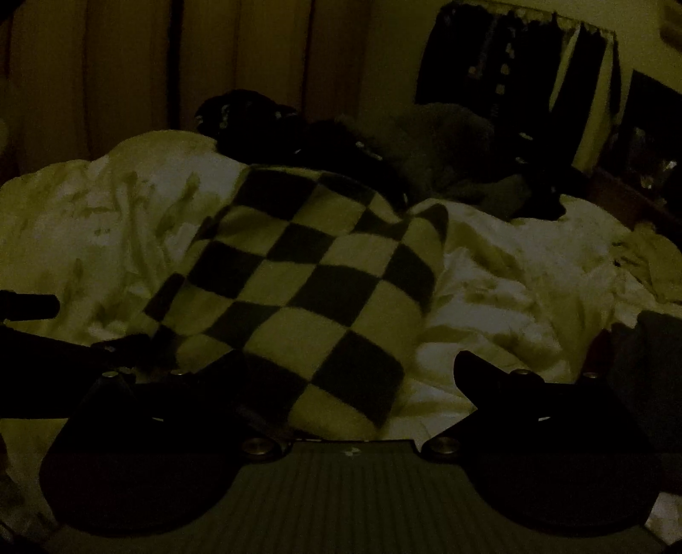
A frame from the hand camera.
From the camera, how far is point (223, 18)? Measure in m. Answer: Depth: 1.016 meters.
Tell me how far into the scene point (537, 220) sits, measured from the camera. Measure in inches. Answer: Somewhere near 24.5 inches.
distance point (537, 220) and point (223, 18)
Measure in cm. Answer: Approximately 151.5 centimeters.
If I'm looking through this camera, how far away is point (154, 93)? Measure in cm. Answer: Roughly 100.9 centimeters.
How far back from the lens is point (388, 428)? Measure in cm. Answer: That's 18.4 centimeters.
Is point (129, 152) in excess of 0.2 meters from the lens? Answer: Yes.
